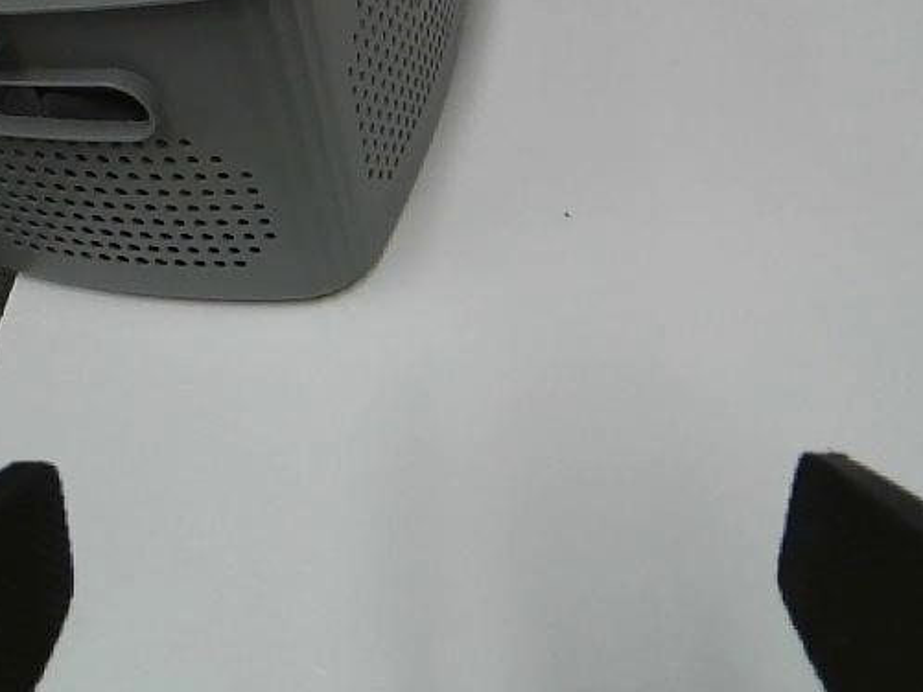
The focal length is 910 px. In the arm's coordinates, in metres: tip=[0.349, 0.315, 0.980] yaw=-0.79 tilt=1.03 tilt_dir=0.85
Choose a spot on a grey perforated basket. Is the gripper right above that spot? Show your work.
Grey perforated basket: at (210, 159)
Spot straight below the gripper: below the picture
Gap right in the picture: about -0.106 m
Gap up in the picture: about 0.231 m
Picture right, in the arm's axes = (cos(yaw), sin(yaw)) = (cos(-0.79), sin(-0.79)) = (0.704, -0.710)
Picture up, in the arm's axes = (-sin(yaw), cos(yaw)) = (0.710, 0.704)
Move = gap right * picture right + gap up * picture up = -0.106 * (0.704, -0.710) + 0.231 * (0.710, 0.704) = (0.089, 0.238) m
New position = tip + move = (0.349, 0.315) + (0.089, 0.238) = (0.438, 0.553) m
Distance to move = sqrt(0.089^2 + 0.238^2) = 0.254 m
Lined up (within 0.02 m)? 0.254 >= 0.02, so no
